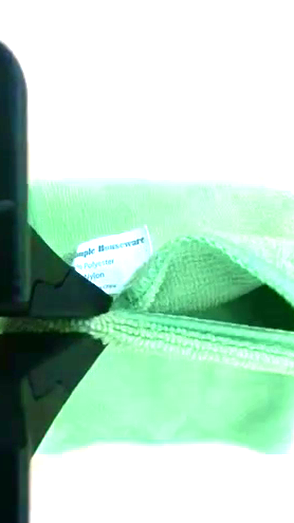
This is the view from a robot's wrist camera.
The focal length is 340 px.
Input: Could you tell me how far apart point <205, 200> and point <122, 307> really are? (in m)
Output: 0.085 m
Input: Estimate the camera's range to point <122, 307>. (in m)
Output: 0.100 m
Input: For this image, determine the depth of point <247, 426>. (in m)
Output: 0.193 m
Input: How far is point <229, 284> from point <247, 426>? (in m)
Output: 0.128 m
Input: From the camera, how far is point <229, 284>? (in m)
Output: 0.109 m
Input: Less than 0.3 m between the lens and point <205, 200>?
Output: Yep
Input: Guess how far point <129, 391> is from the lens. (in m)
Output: 0.179 m
